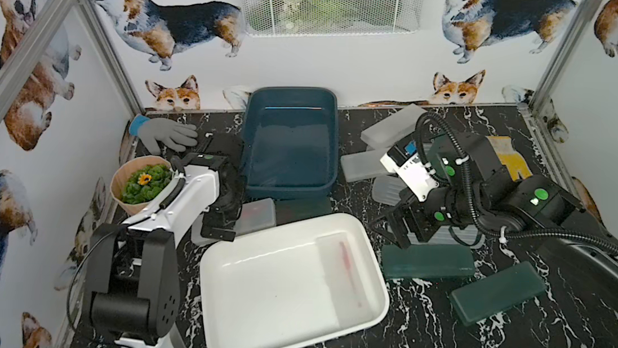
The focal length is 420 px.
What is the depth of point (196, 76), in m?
1.21
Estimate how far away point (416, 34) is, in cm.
94.0
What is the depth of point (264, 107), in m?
1.21
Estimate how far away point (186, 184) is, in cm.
61.0
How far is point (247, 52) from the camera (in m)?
1.15
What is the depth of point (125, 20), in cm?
104.3
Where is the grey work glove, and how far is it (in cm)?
(155, 132), 118.5 cm
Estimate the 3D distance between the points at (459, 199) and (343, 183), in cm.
50.8
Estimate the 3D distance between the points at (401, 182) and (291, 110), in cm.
38.5
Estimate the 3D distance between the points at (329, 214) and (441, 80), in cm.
56.0
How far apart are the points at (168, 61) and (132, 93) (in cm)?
15.0
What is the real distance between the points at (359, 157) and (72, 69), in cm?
69.4
